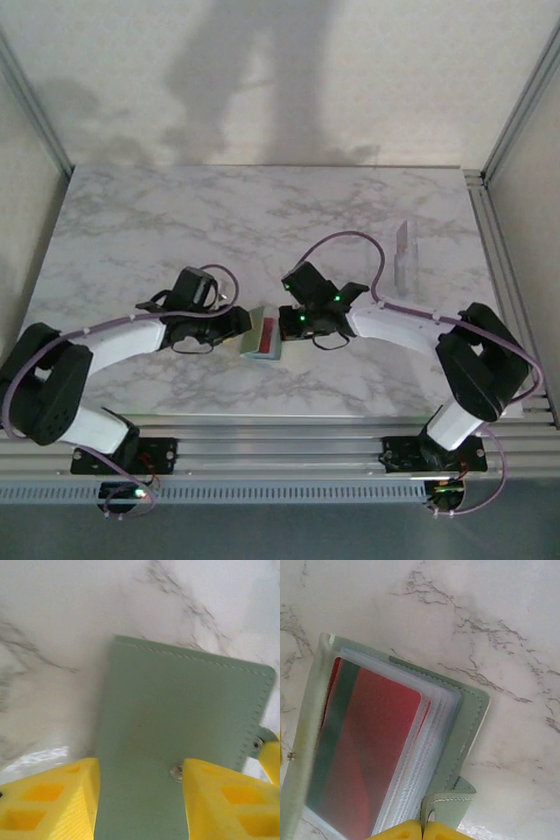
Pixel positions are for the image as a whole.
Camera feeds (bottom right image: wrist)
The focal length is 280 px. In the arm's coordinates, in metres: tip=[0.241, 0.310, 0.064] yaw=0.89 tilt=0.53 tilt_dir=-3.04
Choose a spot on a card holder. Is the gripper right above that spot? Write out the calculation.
Card holder: pixel (470, 716)
Spot straight below the gripper: (450, 808)
Gap right in the picture ≈ 0.004 m
Gap up in the picture ≈ 0.039 m
Picture right, in the arm's axes = (cos(yaw), sin(yaw)) = (cos(0.89), sin(0.89)) = (0.629, 0.777)
Picture up, in the arm's axes = (-sin(yaw), cos(yaw)) = (-0.777, 0.629)
Move = gap right × picture right + gap up × picture up = 0.004 × (0.629, 0.777) + 0.039 × (-0.777, 0.629) = (-0.028, 0.028) m
Target = tip + move = (0.241, 0.310) + (-0.028, 0.028) = (0.213, 0.338) m
Distance to move = √((-0.028)² + 0.028²) = 0.040 m
Lined up (within 0.02 m)? 0.040 ≥ 0.02, so no
